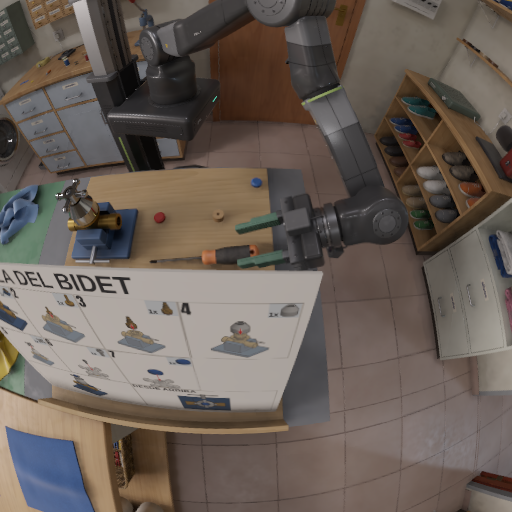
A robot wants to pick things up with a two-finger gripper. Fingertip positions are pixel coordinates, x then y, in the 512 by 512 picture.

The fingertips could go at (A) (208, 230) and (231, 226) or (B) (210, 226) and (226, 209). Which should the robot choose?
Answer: B

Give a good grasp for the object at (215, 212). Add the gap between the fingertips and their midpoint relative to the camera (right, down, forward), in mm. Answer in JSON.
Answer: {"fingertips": [[207, 218], [229, 216]], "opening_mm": 44, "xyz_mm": [-74, -76, 493]}

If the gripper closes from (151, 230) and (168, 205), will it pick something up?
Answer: Yes

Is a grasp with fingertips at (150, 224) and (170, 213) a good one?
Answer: Yes

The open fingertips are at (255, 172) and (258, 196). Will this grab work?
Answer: Yes

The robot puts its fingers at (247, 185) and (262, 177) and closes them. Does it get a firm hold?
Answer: Yes

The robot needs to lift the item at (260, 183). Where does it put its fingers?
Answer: [[255, 192], [257, 176]]

